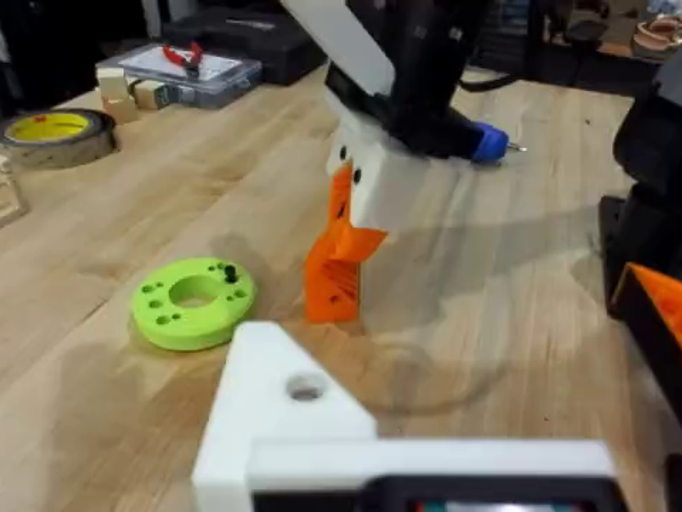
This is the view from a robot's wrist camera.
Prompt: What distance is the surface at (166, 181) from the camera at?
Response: Approximately 22.2 inches

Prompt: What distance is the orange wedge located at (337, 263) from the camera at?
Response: Approximately 14.1 inches

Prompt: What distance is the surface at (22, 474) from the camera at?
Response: Approximately 11.7 inches

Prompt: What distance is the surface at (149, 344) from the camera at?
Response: Approximately 14.8 inches

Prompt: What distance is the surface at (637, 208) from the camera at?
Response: Approximately 16.5 inches

